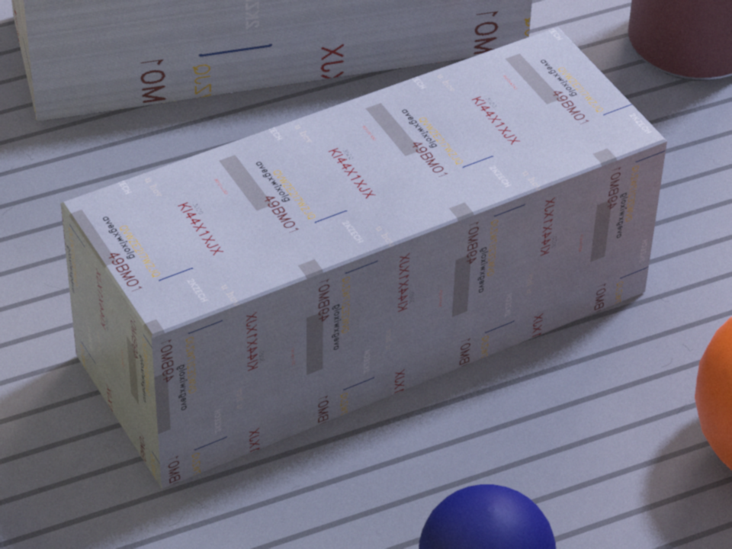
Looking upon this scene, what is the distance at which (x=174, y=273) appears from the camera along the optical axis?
0.739 metres

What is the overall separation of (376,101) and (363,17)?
110mm

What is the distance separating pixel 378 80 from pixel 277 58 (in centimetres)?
4.2

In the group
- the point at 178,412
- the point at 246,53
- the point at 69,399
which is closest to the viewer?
the point at 178,412

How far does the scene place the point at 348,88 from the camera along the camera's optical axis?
3.005ft

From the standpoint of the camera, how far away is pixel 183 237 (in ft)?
2.463

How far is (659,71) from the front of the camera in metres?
0.926

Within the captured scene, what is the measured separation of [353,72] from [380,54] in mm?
13

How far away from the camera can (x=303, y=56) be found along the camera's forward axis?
2.977 feet

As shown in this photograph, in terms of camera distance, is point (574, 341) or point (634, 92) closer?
point (574, 341)

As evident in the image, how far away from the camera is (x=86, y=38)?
0.875 metres

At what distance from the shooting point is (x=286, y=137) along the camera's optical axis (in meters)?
0.785

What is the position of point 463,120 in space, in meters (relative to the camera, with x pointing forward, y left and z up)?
(0.793, -0.033, 0.052)

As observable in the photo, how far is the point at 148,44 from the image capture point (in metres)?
0.885

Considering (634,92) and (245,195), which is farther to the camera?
(634,92)

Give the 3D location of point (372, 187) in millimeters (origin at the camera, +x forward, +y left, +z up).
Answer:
(768, -2, 28)

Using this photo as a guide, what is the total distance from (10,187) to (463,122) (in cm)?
18.5
